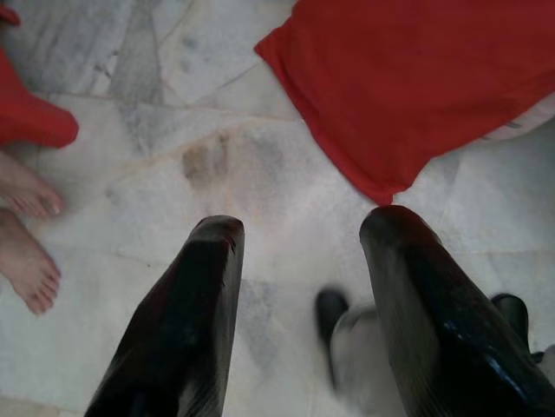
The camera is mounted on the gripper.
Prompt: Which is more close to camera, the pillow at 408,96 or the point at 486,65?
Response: The point at 486,65.

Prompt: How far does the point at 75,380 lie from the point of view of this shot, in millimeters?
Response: 687 millimeters.

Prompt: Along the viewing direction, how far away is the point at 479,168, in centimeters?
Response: 64.0 centimeters.

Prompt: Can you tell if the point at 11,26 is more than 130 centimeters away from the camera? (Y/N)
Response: N.

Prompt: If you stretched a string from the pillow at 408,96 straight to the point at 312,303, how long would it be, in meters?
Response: 0.390 meters.

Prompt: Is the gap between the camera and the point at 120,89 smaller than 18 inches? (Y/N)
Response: N.

